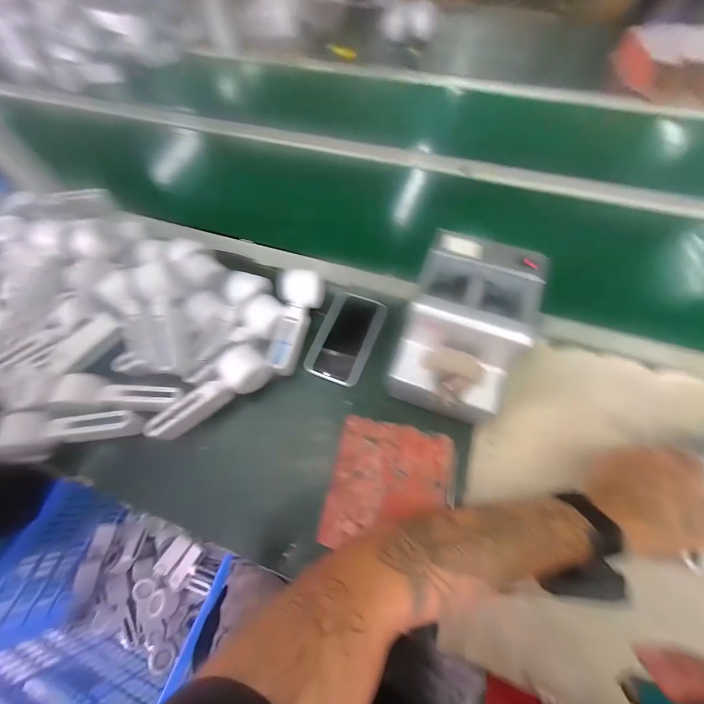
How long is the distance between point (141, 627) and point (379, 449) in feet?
2.910

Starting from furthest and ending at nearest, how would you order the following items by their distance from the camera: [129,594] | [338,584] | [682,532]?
[129,594]
[682,532]
[338,584]

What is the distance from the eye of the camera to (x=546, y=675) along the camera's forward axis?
306mm

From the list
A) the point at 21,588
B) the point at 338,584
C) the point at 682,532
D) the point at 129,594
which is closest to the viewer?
the point at 338,584

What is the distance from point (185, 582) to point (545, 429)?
897 millimetres

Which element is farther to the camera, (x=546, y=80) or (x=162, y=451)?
(x=546, y=80)

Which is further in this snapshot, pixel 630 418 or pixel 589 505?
pixel 630 418

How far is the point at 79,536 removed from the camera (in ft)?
2.620

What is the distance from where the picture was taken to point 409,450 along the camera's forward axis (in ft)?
1.219

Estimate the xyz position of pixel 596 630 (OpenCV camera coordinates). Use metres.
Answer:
(0.236, 0.269, 0.302)

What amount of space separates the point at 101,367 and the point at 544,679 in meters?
0.634

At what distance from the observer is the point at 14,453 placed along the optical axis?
0.374 metres

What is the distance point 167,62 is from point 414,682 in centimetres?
146.9

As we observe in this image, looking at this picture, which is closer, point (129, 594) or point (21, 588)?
point (21, 588)

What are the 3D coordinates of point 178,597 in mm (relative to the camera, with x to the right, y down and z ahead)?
(-435, 615, 784)

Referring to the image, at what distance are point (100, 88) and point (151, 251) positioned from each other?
30.65 inches

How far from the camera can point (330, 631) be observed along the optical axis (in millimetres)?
189

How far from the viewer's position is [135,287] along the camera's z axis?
1.408ft

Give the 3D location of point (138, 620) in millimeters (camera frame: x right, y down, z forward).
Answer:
(-528, 667, 775)

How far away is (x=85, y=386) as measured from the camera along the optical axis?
0.424 metres

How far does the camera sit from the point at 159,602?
762 millimetres

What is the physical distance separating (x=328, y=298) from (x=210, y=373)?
21.7 cm

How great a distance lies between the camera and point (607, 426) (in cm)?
41.5
